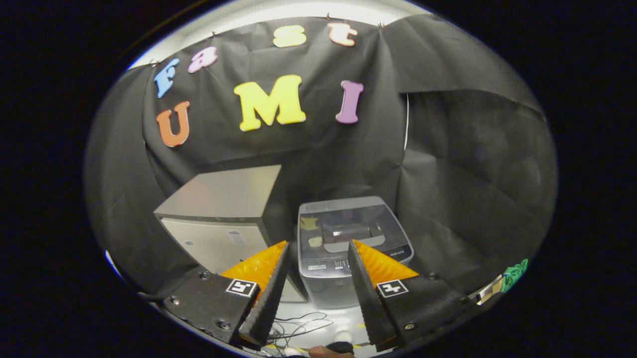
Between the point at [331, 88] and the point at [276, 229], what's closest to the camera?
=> the point at [276, 229]
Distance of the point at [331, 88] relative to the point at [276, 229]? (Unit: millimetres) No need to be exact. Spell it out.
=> eight hundred nine millimetres
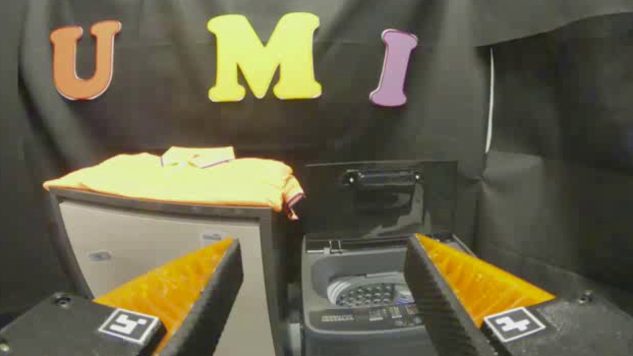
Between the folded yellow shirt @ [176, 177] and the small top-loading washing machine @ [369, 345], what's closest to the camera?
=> the small top-loading washing machine
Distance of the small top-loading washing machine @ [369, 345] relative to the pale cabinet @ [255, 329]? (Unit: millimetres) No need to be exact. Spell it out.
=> one hundred ninety-five millimetres
